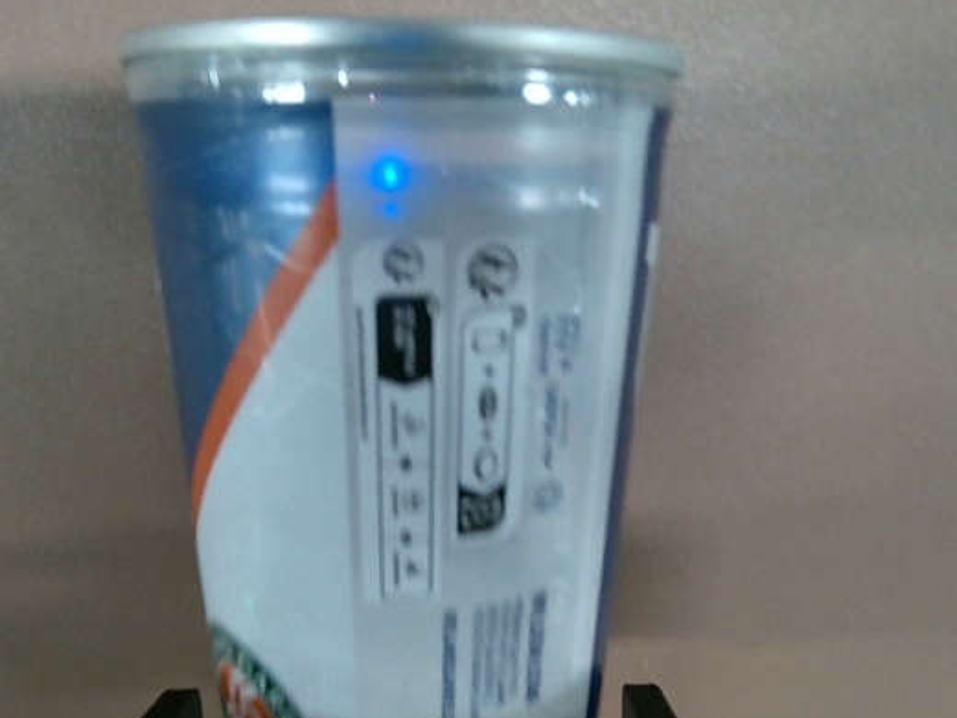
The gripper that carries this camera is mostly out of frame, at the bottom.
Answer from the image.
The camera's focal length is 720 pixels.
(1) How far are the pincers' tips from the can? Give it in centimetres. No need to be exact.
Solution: 12
